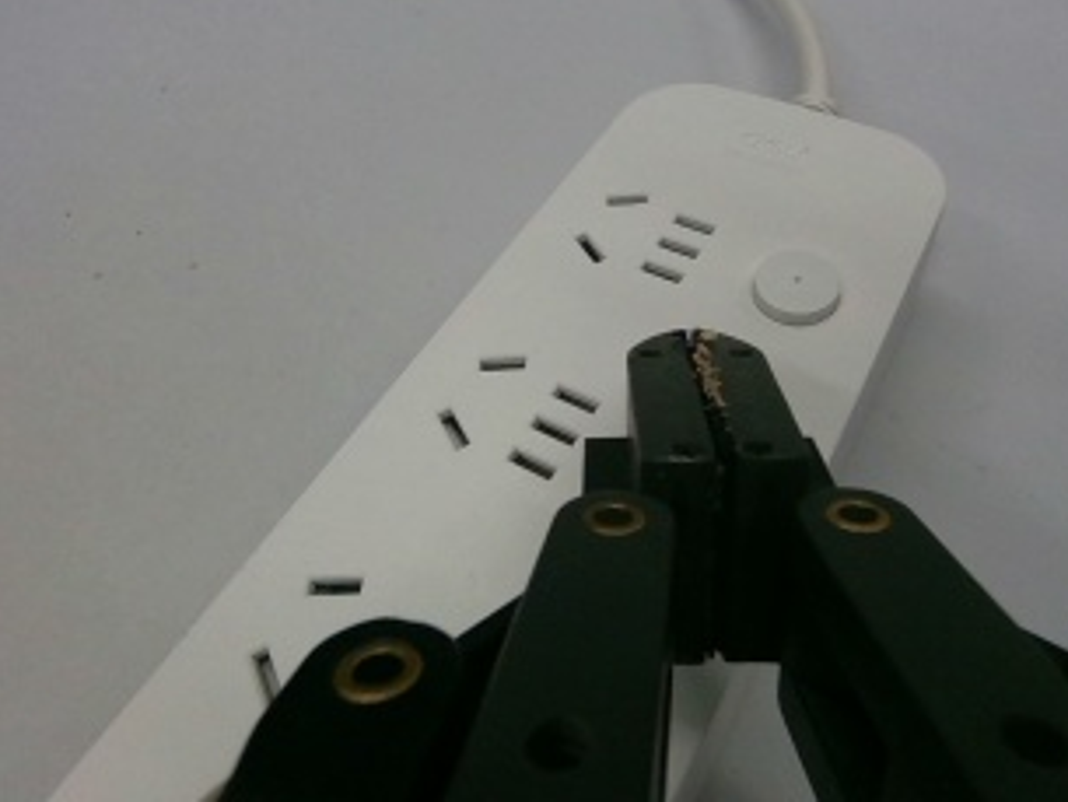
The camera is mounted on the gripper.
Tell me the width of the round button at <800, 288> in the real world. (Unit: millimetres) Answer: 14 millimetres
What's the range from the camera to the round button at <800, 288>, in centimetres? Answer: 12.7 centimetres
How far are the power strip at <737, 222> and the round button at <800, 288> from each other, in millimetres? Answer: 20 millimetres
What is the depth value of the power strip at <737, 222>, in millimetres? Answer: 139 millimetres
